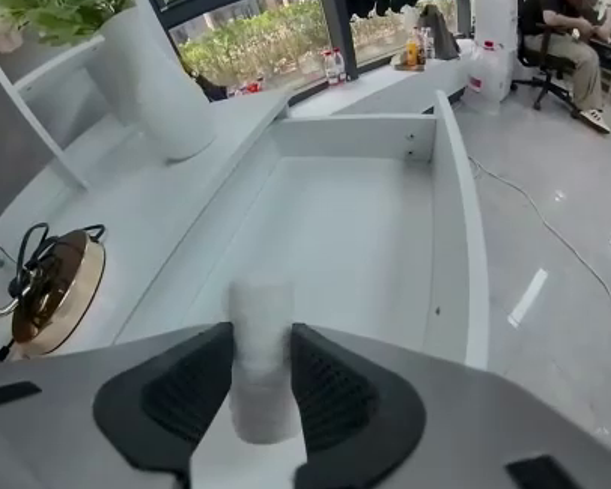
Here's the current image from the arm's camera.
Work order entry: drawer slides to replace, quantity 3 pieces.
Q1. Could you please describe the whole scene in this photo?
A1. A dark gripper holds a blurry white object in front of an open, empty white drawer. To the left is a white countertop with a plant in a white pot and a round appliance with a cord. Behind are windows with greenery outside, and a person sits on a chair at the upper right.

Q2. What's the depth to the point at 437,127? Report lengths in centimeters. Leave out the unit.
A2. 29.6

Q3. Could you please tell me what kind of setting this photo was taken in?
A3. An indoor room with windows

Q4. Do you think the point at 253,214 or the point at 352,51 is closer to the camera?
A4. point at 253,214

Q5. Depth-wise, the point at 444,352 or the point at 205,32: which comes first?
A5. point at 444,352

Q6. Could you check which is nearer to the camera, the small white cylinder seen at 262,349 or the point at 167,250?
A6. small white cylinder seen at 262,349

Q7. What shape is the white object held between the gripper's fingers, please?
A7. Roughly cylindrical

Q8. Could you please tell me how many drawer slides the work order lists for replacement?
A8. The work order lists 3 pieces.

